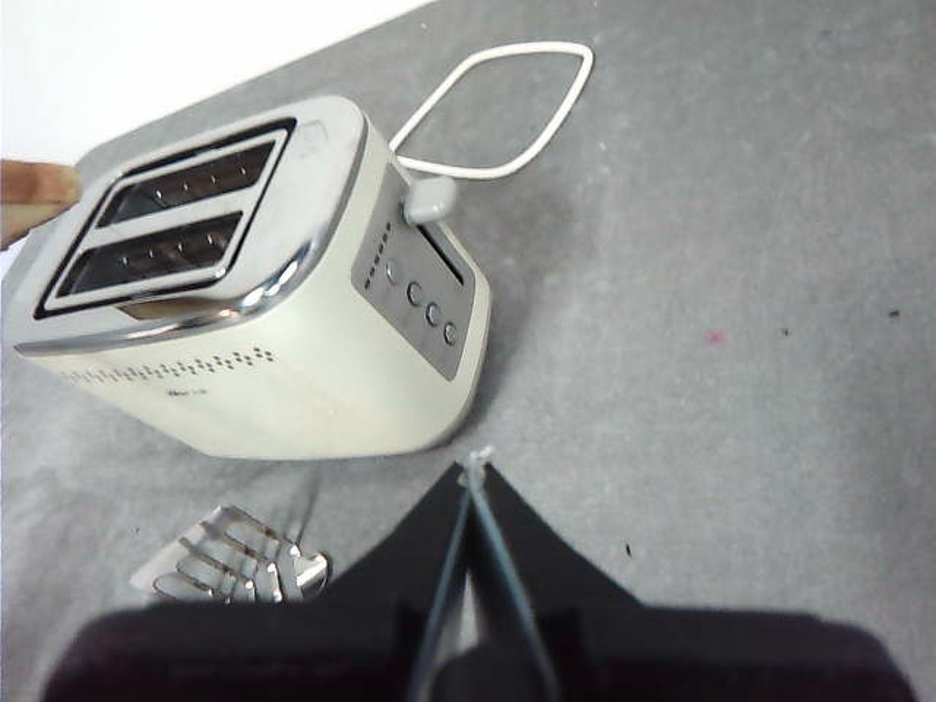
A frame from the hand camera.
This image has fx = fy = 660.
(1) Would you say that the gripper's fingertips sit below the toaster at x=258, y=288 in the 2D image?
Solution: yes
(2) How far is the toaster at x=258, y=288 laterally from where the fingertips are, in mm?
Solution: left 97 mm
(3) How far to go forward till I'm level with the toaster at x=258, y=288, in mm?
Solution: ~166 mm
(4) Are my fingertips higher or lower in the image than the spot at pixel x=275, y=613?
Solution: higher
